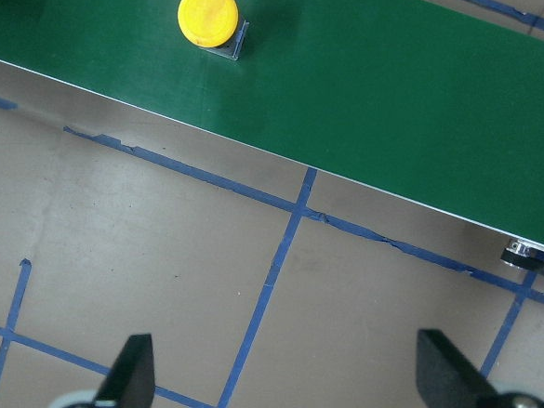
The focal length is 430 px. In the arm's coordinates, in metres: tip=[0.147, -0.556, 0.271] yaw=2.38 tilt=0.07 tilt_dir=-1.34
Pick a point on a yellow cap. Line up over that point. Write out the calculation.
Yellow cap: pixel (207, 10)
Where the gripper would land: (279, 221)
Error right in the picture: about -0.045 m
Error up in the picture: about 0.166 m
Picture right, in the arm's axes = (cos(yaw), sin(yaw)) = (cos(2.38), sin(2.38)) = (-0.724, 0.690)
Picture up, in the arm's axes = (-sin(yaw), cos(yaw)) = (-0.690, -0.724)
Move = error right * picture right + error up * picture up = -0.045 * (-0.724, 0.690) + 0.166 * (-0.690, -0.724) = (-0.082, -0.151) m
New position = tip + move = (0.147, -0.556) + (-0.082, -0.151) = (0.065, -0.707) m
Distance to move = sqrt((-0.082)^2 + (-0.151)^2) = 0.172 m
Lined up to begin with (within 0.02 m)? 0.172 >= 0.02, so no
